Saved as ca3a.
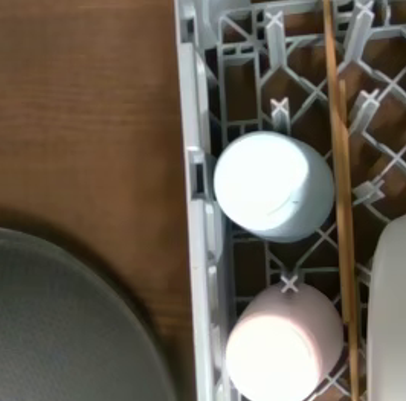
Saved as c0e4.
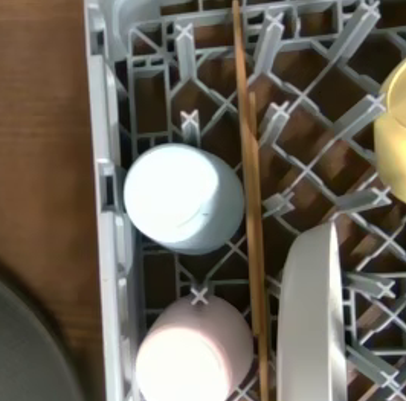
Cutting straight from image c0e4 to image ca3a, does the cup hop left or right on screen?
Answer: right
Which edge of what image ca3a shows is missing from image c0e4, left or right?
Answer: left
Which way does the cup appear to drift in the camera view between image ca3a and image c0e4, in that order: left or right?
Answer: left
